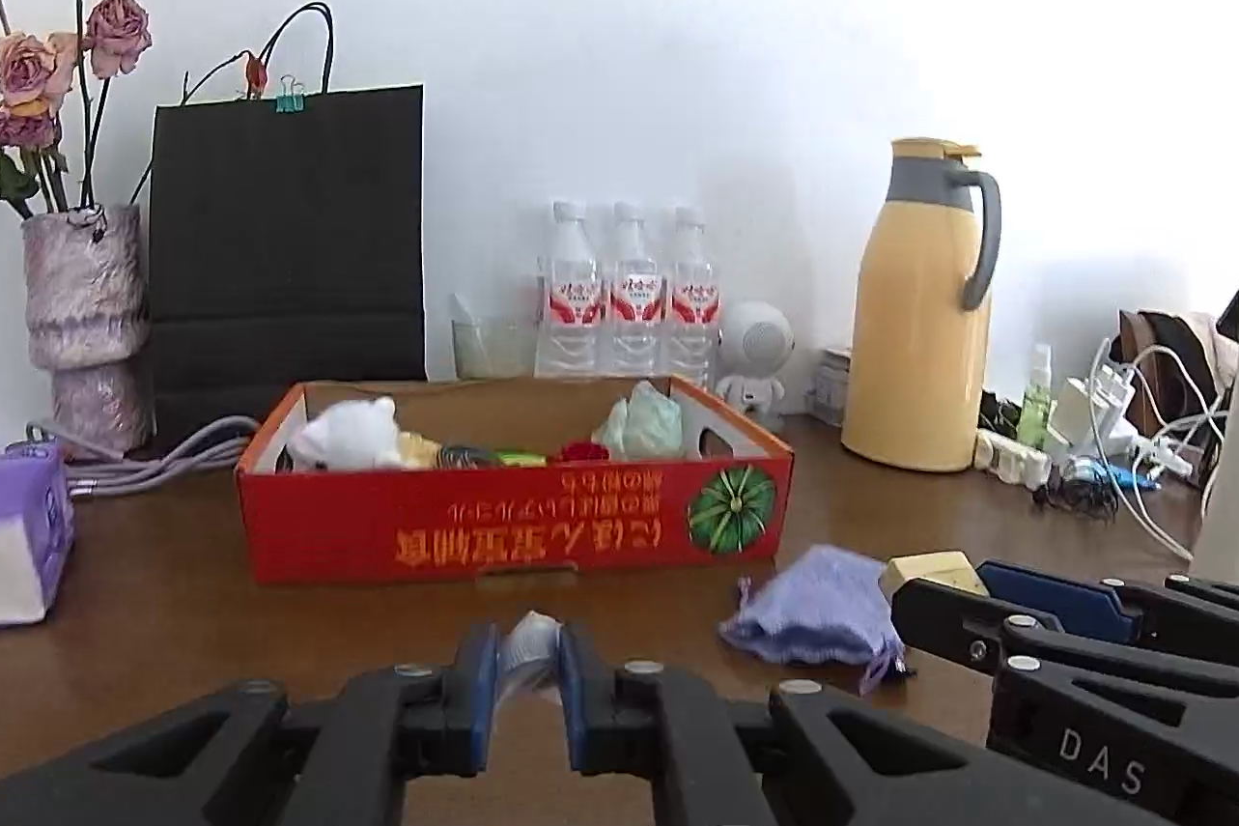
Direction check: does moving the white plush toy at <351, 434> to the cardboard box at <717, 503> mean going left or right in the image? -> right
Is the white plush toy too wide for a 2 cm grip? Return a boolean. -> true
